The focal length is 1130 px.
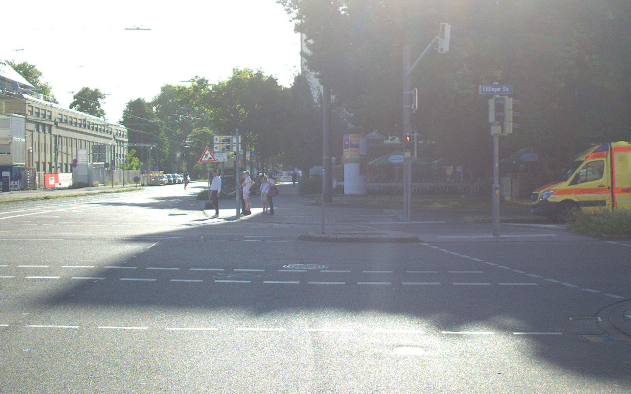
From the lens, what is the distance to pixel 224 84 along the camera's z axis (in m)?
78.5

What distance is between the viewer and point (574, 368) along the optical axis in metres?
9.52

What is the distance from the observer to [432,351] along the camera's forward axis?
10.3 metres

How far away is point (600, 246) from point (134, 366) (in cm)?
1551

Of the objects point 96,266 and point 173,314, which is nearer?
point 173,314

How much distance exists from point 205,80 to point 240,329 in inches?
2687

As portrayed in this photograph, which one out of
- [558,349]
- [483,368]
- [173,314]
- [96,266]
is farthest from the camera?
[96,266]

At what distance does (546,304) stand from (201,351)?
18.5ft

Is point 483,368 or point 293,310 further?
point 293,310

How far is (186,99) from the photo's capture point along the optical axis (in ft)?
259

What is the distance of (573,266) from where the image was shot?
1908cm

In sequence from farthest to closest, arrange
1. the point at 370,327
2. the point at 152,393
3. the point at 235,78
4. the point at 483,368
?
the point at 235,78 > the point at 370,327 > the point at 483,368 > the point at 152,393

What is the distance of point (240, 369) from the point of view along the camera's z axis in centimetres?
914

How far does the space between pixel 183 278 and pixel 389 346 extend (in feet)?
22.0

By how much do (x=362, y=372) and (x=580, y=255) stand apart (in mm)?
12715

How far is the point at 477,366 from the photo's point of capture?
953cm

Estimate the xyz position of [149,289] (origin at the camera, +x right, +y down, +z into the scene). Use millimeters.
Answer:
(-2217, 1297, 15191)

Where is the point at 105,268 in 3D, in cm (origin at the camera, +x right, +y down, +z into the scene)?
(-331, 119, 1789)

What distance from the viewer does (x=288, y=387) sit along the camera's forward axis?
27.3ft

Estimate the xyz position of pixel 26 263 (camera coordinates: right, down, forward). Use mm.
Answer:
(-4785, 1164, 18775)

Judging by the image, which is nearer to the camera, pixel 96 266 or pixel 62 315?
pixel 62 315

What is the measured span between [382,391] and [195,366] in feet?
6.00

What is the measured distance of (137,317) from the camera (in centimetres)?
1223
